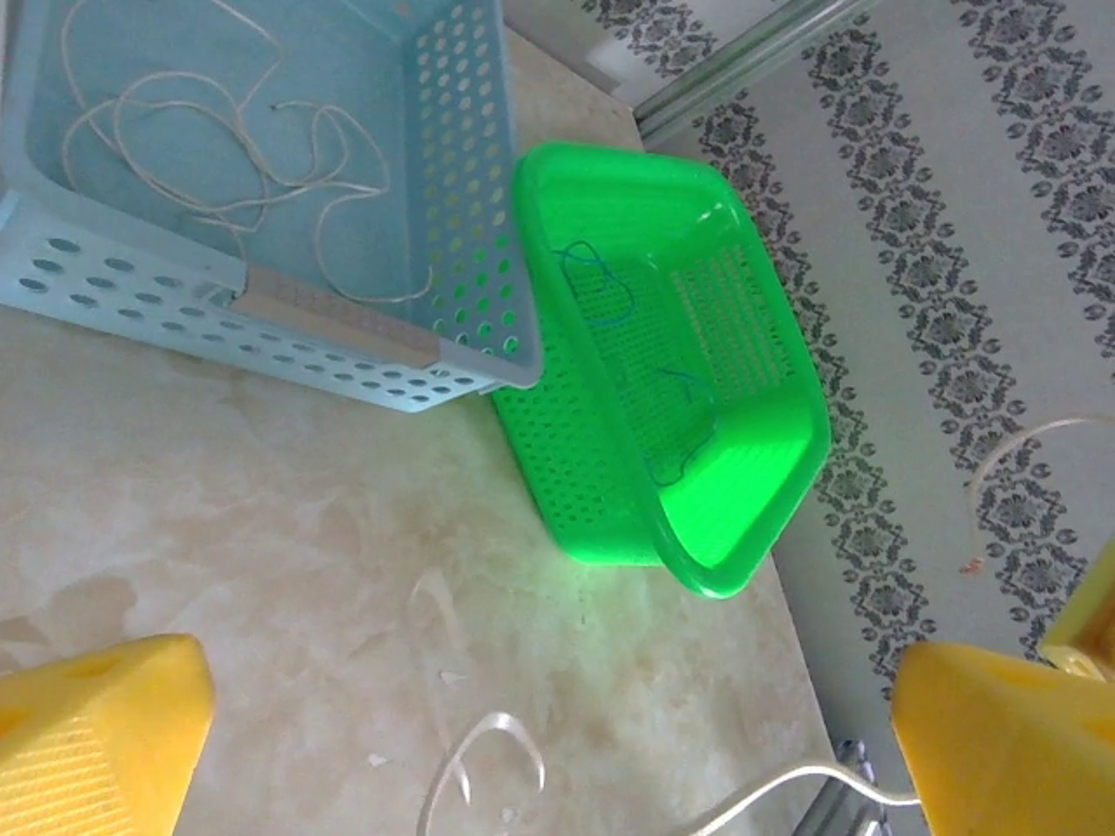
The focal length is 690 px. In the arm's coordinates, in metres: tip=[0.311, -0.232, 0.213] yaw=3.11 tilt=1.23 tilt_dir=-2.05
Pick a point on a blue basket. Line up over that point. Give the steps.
Blue basket: pixel (349, 349)
Where the gripper would land: (34, 761)
Offset right in the picture ≈ 0.029 m
Offset up in the picture ≈ 0.134 m
Picture right, in the arm's axes = (cos(yaw), sin(yaw)) = (cos(3.11), sin(3.11)) = (-1.000, 0.032)
Picture up, in the arm's axes = (-sin(yaw), cos(yaw)) = (-0.032, -1.000)
Move = offset right * picture right + offset up * picture up = 0.029 * (-1.000, 0.032) + 0.134 * (-0.032, -1.000) = (-0.033, -0.133) m
Target = tip + move = (0.311, -0.232) + (-0.033, -0.133) = (0.278, -0.365) m
Length of the move = sqrt((-0.033)^2 + (-0.133)^2) = 0.137 m
Lined up before moving (within 0.02 m)? 0.137 >= 0.02, so no
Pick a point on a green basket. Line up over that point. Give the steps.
Green basket: pixel (750, 505)
Where the gripper would land: (34, 761)
Offset right in the picture ≈ 0.331 m
Offset up in the picture ≈ 0.180 m
Picture right, in the arm's axes = (cos(yaw), sin(yaw)) = (cos(3.11), sin(3.11)) = (-1.000, 0.032)
Picture up, in the arm's axes = (-sin(yaw), cos(yaw)) = (-0.032, -1.000)
Move = offset right * picture right + offset up * picture up = 0.331 * (-1.000, 0.032) + 0.180 * (-0.032, -1.000) = (-0.337, -0.169) m
Target = tip + move = (0.311, -0.232) + (-0.337, -0.169) = (-0.026, -0.401) m
Length of the move = sqrt((-0.337)^2 + (-0.169)^2) = 0.377 m
Lined up before moving (within 0.02 m)? 0.377 >= 0.02, so no
